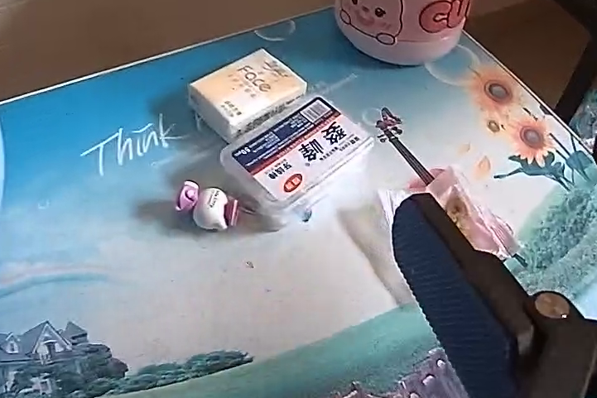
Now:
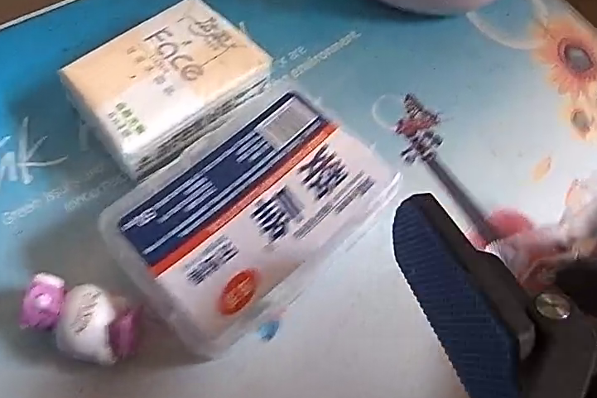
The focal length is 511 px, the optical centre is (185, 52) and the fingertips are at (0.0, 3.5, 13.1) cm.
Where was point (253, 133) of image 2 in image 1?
[298, 115]
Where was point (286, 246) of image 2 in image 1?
[316, 164]
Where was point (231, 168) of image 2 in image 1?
[287, 130]
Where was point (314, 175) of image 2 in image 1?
[329, 134]
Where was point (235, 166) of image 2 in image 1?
[289, 129]
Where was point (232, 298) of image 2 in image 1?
[290, 185]
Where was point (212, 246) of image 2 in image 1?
[279, 163]
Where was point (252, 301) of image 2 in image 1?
[300, 187]
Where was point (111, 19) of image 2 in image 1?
[211, 61]
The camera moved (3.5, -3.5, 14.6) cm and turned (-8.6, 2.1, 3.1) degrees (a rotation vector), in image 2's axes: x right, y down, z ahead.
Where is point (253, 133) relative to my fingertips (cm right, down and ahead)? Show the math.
Match in image 1: (298, 115)
Lens distortion: small
Corrected for the turn = (298, 115) rotated by (8.6, -2.1, -3.1) degrees = (279, 32)
Shift in y = 32 − 133 = -101 px
Pixels from centre = 32 − 52 = -20 px
Depth = (focal length × move down − pixels from centre × move ahead) ÷ shift = (511 × (-3.5) − (-20) × 14.6) ÷ (-101) = (-1788.5 − (-292)) ÷ (-101) = -1496.5 ÷ (-101) = 14.8 cm
Right of the camera = (x − centre x) × depth ÷ focal length = (253 − 185) × 14.8 ÷ 511 = 2.0 cm
Down from the camera = (y − centre y) × depth ÷ focal length = (133 − 52) × 14.8 ÷ 511 = 2.3 cm
From the fingertips = (right, down, depth) − fingertips = (2.0, 2.3, 14.8) − (0.0, 3.5, 13.1) = (2.0, -1.2, 1.7) cm
If I closed now, would that point be between the fingertips? no
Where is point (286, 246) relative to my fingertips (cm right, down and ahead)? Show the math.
Match in image 1: (316, 164)
Lens distortion: significant, but it mostly cancels in the depth
Corrected for the turn = (316, 164) rotated by (8.6, -2.1, -3.1) degrees = (297, 79)
Shift in y = 79 − 246 = -167 px
Pixels from centre = 79 − 52 = 27 px
Depth = (focal length × move down − pixels from centre × move ahead) ÷ shift = (511 × (-3.5) − 27 × 14.6) ÷ (-167) = (-1788.5 − 394.2) ÷ (-167) = -2182.7 ÷ (-167) = 13.1 cm
Right of the camera ≈ 2.8 cm
Down from the camera ≈ 5.3 cm
From the fingertips = (right, down, depth) − fingertips = (2.8, 5.3, 13.1) − (0.0, 3.5, 13.1) = (2.8, 1.8, 0.0) cm
If I closed now, would that point be between the fingertips? maybe
